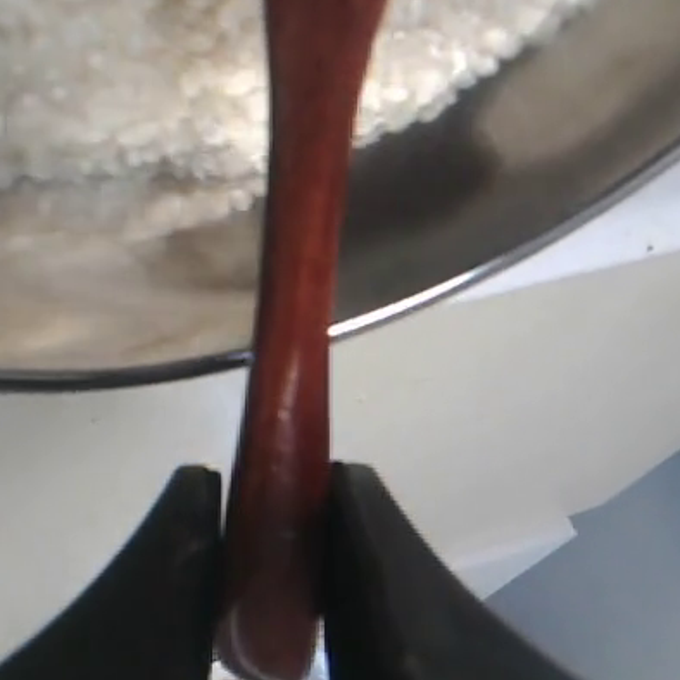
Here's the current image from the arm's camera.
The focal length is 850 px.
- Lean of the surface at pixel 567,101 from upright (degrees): 8
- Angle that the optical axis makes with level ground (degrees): 25
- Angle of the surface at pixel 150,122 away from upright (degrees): 87
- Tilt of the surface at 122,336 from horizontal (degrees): 87
